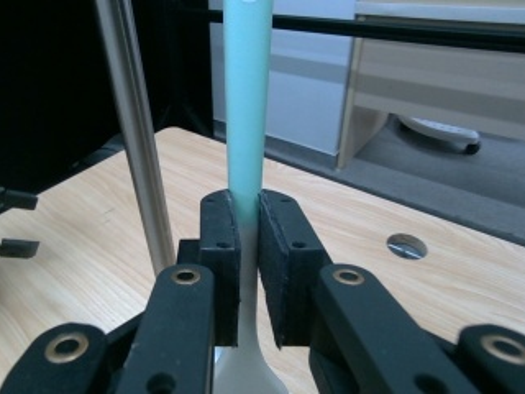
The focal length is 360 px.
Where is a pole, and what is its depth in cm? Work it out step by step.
Position in the image: (133, 140)
Opposite edges: (123, 138), (153, 132)
Apparent size = sqrt((153 - 123)**2 + (138 - 132)**2) = 31 px
Real size ~ 1.8 cm
Distance from the camera = focal length * real size / apparent size = 360 * 1.8 / 31 = 20.9 cm
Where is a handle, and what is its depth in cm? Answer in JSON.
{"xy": [246, 99], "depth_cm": 8.5}
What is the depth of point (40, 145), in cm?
160.7
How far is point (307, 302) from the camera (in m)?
0.077
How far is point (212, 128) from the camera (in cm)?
173.3
